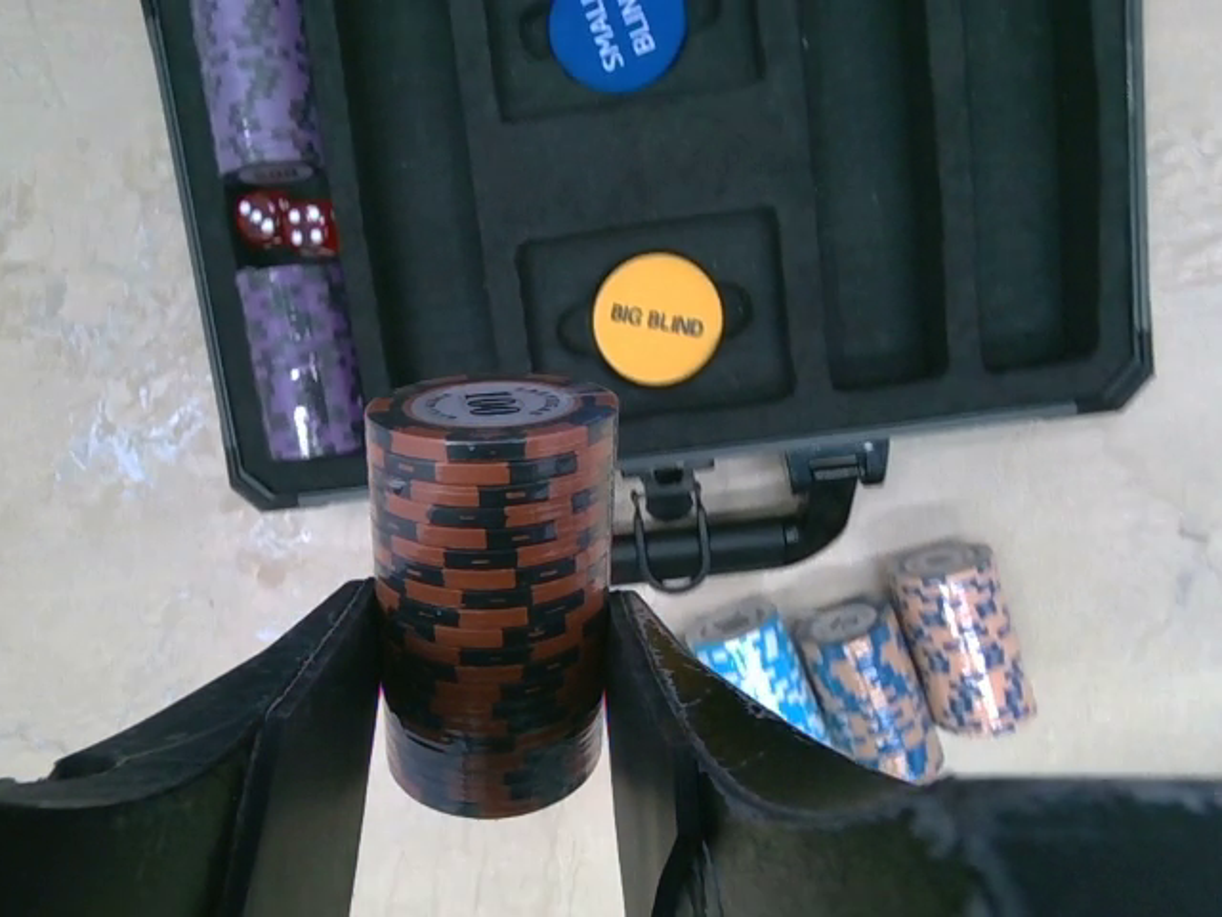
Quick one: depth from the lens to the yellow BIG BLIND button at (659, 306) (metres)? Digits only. 0.306
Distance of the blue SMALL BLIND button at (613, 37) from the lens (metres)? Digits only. 0.292
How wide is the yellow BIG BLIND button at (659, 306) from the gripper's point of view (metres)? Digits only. 0.047
